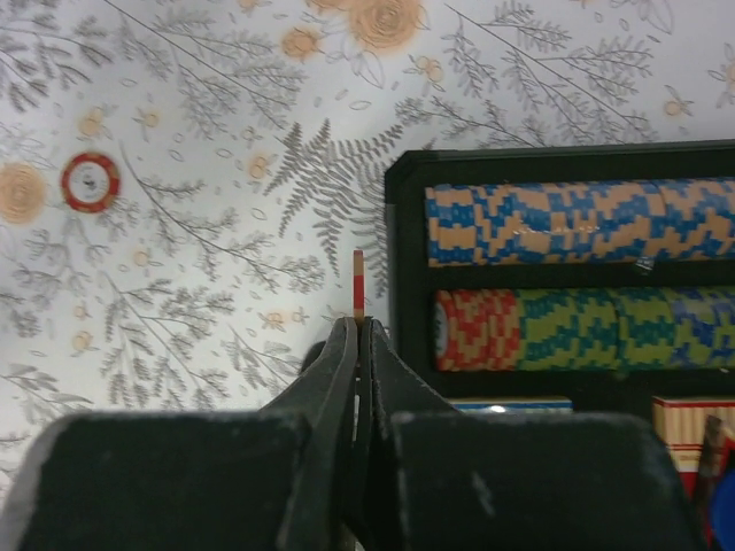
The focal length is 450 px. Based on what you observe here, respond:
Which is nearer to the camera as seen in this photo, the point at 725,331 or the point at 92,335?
the point at 725,331

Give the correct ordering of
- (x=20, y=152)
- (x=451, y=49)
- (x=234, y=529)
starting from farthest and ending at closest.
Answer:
(x=20, y=152) → (x=451, y=49) → (x=234, y=529)

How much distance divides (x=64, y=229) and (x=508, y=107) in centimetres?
29.3

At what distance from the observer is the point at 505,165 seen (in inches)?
8.64

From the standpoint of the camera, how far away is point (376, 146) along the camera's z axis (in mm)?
276

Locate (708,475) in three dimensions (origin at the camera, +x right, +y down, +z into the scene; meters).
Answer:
(0.153, 0.089, 0.199)

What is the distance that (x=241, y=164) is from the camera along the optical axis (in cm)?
28.3

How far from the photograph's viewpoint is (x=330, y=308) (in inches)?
10.95

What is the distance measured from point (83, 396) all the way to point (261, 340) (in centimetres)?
12.6

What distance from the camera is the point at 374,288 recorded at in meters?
0.276

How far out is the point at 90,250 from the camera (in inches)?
11.45

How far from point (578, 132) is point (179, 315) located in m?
0.270

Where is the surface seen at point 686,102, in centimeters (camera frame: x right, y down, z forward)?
(18.8, -10.2, 26.1)

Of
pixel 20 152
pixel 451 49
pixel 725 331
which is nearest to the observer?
pixel 725 331

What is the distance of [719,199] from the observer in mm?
196

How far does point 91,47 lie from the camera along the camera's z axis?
0.291 meters

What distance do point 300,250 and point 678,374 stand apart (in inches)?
8.29

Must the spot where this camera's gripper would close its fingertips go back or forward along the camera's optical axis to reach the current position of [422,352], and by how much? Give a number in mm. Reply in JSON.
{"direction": "forward", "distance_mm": 72}

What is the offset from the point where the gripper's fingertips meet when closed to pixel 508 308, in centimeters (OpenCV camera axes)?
(6.7, -0.3, 5.6)

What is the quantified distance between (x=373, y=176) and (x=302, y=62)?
0.085 metres

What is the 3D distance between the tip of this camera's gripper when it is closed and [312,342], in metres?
0.135

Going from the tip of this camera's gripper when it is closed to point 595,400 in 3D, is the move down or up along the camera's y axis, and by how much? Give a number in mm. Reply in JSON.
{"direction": "down", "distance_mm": 41}

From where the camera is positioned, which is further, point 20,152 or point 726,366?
point 20,152

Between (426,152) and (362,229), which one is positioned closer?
(426,152)

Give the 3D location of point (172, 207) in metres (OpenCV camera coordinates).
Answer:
(-0.123, -0.045, 0.286)

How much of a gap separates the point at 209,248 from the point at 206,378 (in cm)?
8.2

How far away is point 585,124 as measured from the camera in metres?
0.266
